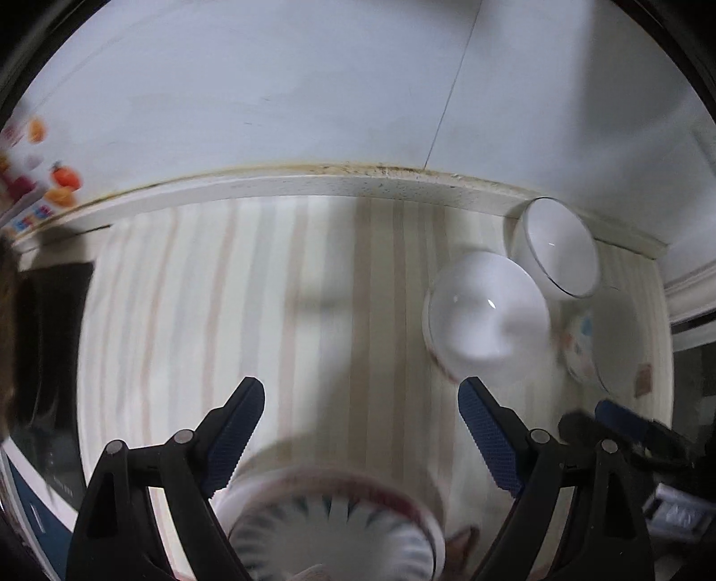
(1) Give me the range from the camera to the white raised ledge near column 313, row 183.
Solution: 26.0cm from the camera.
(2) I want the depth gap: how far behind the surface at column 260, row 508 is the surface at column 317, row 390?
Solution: About 6.8cm further away.
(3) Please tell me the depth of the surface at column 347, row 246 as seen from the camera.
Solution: Around 26.8cm.
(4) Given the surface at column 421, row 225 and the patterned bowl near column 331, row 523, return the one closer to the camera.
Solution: the patterned bowl near column 331, row 523
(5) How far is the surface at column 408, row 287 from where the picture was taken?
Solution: Looks like 26.0cm.
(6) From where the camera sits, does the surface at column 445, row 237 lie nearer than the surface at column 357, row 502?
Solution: No.
